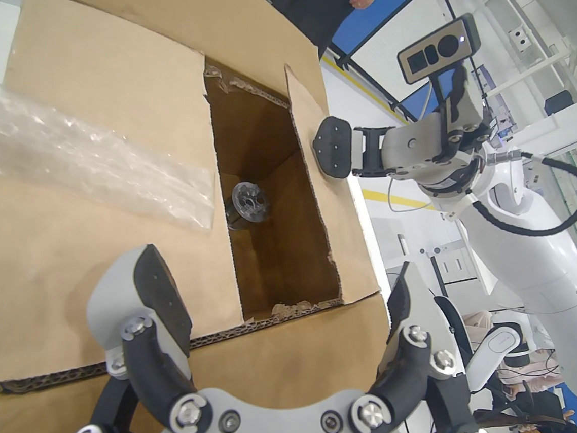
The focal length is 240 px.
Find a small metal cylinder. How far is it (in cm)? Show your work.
Pixel: (248, 206)
Endpoints: (236, 185), (252, 223)
Size in the image = sqrt((252 - 236)**2 + (223 - 185)**2) = 41 px
Physical size ~ 5.4 cm
Distance = focal length * physical size / size in the image = 240 * 5.4 / 41 = 31.6 cm
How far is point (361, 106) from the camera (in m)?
2.71
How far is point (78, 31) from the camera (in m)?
0.14
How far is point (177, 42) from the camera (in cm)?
18.7
